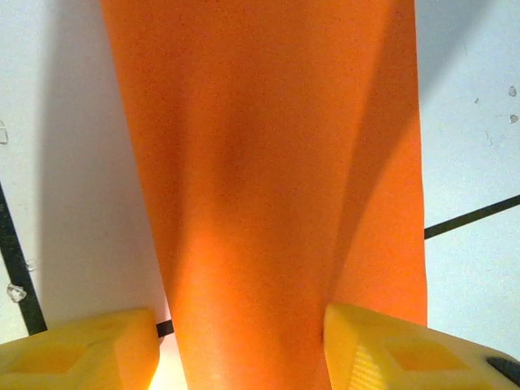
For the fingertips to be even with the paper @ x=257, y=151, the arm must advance 1.8 centimeters.
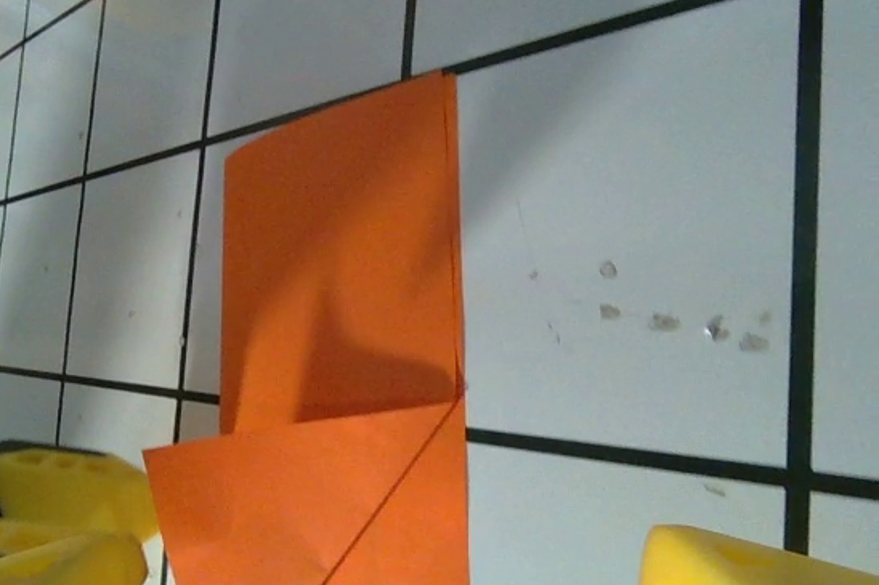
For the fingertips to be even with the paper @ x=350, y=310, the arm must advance 10.7 centimeters.
